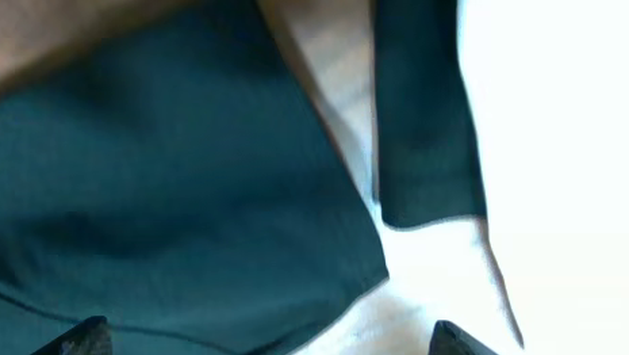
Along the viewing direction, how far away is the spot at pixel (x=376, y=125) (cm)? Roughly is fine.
Looks like 14cm.
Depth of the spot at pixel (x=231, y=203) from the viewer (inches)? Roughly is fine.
The depth is 6in.
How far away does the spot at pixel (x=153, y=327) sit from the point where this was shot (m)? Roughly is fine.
Looks like 0.16m.
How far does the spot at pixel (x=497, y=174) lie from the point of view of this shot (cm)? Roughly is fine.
It's roughly 14cm from the lens.
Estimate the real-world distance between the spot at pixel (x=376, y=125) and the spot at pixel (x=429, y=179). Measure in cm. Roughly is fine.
Just about 2cm.
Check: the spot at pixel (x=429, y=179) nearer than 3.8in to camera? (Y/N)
N
